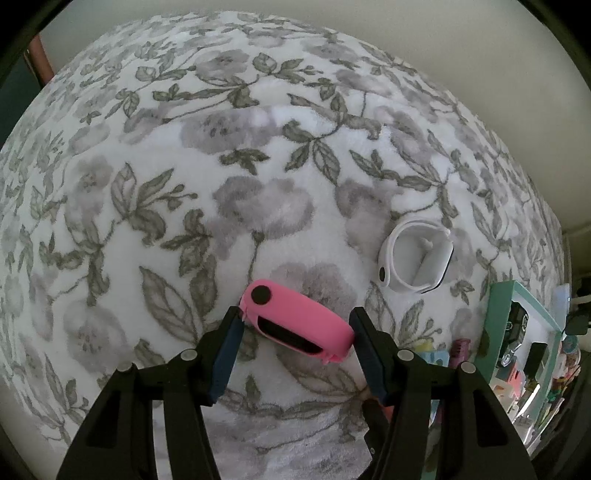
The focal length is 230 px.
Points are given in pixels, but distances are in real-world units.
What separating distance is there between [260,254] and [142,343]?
0.100m

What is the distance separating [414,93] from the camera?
0.205m

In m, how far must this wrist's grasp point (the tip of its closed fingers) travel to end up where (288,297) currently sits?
0.039

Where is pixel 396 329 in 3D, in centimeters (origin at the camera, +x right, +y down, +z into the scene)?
(7.3, 5.3, 14.4)

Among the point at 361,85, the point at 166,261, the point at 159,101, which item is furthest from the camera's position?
the point at 361,85

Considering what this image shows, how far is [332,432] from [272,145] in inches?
8.45

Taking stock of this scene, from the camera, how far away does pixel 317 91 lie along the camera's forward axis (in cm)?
17.6

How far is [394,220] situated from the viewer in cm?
16.0

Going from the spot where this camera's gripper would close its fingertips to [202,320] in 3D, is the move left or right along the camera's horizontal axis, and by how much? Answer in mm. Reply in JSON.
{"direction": "left", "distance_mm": 55}

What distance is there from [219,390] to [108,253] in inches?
5.02

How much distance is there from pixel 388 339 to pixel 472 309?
5.71 inches

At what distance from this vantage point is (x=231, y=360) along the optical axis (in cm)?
8.9

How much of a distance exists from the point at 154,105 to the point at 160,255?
150mm

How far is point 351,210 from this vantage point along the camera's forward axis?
0.509 feet

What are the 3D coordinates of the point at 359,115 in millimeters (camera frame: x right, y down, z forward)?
(61, -130, 177)

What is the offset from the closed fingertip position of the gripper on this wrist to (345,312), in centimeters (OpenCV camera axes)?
(3.3, 0.3, 1.1)

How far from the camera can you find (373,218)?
0.514 feet

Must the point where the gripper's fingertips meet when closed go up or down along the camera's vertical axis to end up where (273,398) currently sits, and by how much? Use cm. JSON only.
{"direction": "down", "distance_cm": 5.7}

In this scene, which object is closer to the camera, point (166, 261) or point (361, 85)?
point (166, 261)

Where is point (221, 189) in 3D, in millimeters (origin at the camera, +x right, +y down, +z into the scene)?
(-49, -43, 143)

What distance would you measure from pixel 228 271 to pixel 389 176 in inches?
5.63

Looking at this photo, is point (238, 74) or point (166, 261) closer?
point (166, 261)

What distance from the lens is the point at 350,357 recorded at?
136 mm

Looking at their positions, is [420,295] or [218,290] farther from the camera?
[420,295]

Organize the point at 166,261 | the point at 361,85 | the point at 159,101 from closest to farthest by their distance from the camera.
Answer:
the point at 166,261, the point at 159,101, the point at 361,85

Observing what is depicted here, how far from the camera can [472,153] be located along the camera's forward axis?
0.201 m

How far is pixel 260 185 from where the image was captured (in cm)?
14.8
